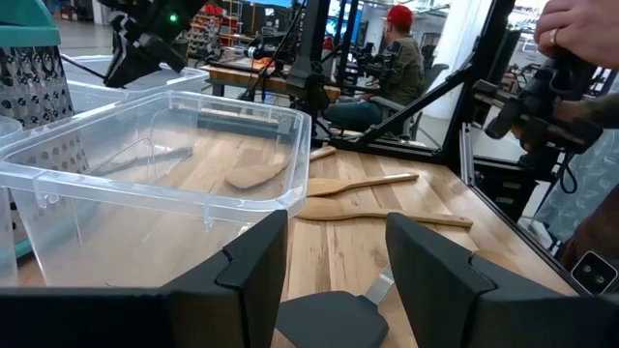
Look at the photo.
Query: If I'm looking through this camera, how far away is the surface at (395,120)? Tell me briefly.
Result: Close to 82.1 centimetres.
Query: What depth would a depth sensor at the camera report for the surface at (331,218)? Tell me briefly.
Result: Roughly 49.2 centimetres from the viewpoint.
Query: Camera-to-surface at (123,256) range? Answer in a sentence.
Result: I'd say 21.9 centimetres.
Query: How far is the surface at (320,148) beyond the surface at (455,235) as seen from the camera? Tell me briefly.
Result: 32.1 centimetres farther.
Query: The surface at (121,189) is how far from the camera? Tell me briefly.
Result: Maybe 18.1 centimetres.
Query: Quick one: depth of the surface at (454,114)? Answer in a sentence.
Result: I'd say 83.6 centimetres.
